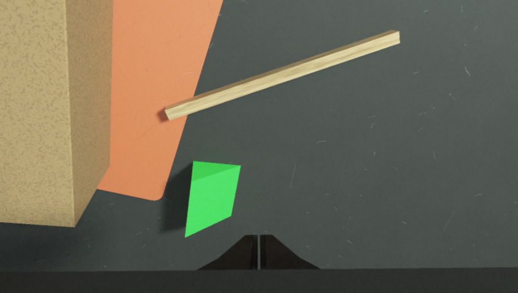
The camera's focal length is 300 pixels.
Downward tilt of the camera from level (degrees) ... 61
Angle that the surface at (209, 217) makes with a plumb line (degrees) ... 53
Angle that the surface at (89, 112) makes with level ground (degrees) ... 90
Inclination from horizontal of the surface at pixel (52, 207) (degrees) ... 0
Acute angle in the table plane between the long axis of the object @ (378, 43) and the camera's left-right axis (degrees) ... 17
